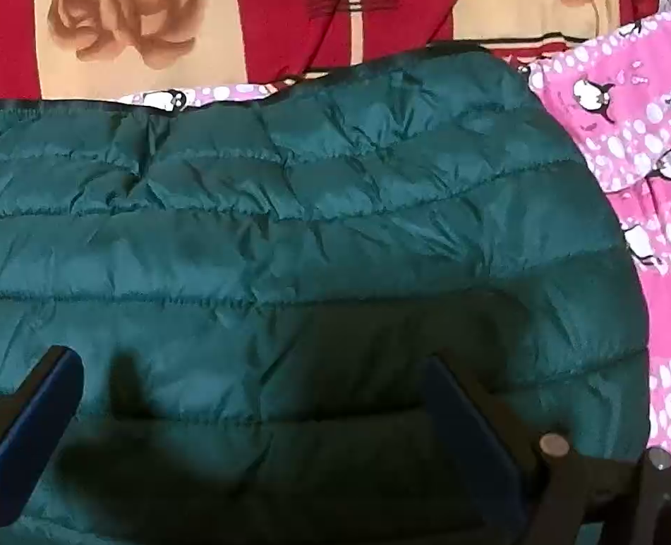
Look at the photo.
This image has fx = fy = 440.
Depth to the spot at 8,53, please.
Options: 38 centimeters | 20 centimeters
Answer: 38 centimeters
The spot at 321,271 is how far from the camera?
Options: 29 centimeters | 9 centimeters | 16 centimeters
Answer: 16 centimeters
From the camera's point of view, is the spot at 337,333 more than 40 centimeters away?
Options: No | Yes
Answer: No
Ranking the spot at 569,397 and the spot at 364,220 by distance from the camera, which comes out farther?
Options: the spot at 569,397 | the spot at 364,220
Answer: the spot at 364,220
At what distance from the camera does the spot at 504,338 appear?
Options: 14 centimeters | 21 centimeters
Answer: 14 centimeters
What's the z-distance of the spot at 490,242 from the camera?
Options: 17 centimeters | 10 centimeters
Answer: 17 centimeters
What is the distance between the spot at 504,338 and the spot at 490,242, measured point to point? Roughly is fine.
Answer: 4 centimeters.
